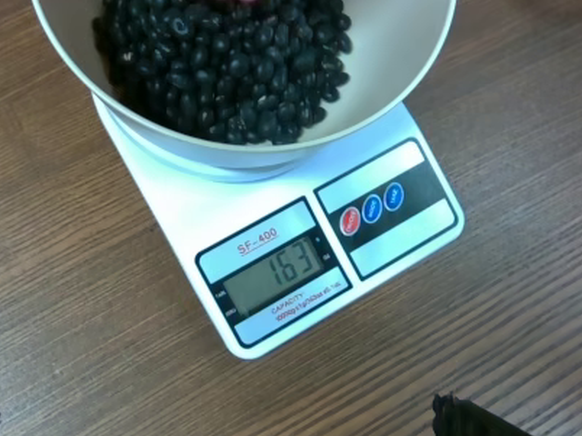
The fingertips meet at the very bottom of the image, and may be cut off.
[request] Gripper-to-bowl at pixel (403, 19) alignment offset, please.
Options: 80 millimetres left; 74 millimetres up | 80 millimetres right; 74 millimetres up | 80 millimetres right; 74 millimetres down | 80 millimetres left; 74 millimetres down
[reply] 80 millimetres right; 74 millimetres up
[request] Could you work out how far sideways the hand must move to line up with the white scale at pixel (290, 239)?
Options: 34 millimetres left | 34 millimetres right
[reply] 34 millimetres right
